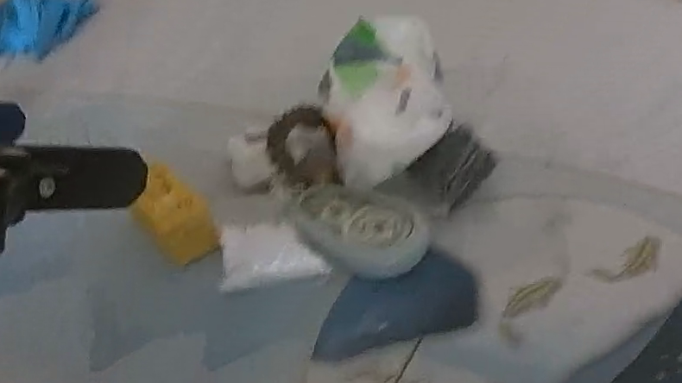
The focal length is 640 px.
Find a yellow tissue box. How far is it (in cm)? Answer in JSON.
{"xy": [173, 213], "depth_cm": 35.6}
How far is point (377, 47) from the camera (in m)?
0.38
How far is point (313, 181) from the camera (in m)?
0.38
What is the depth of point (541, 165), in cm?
37.7
